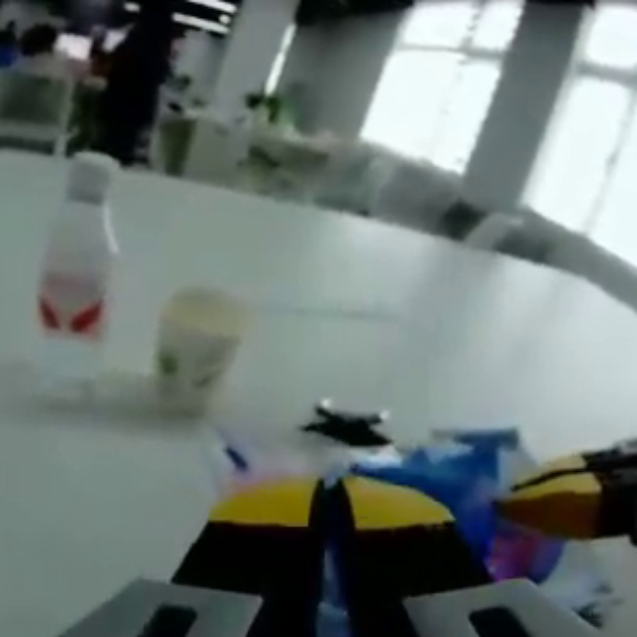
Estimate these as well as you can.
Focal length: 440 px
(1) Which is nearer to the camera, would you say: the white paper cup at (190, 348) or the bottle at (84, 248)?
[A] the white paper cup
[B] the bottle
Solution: [B] the bottle
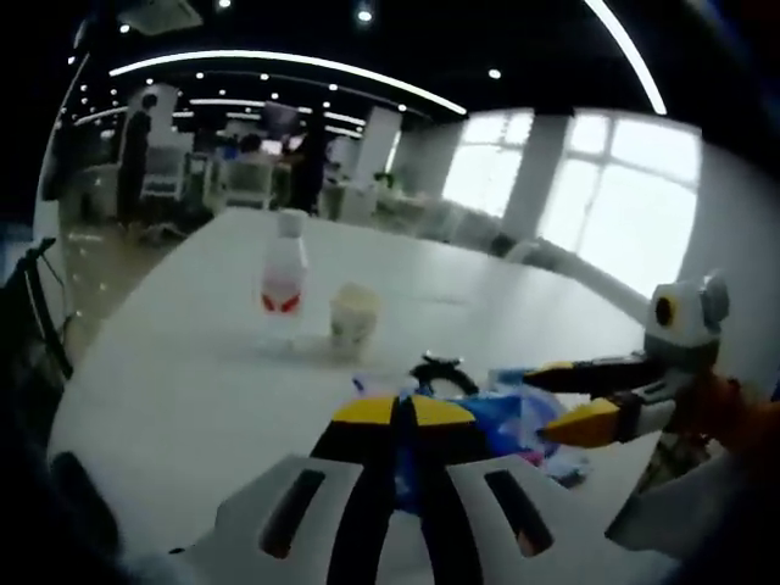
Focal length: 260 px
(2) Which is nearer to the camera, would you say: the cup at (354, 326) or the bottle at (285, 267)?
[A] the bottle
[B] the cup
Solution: [A] the bottle
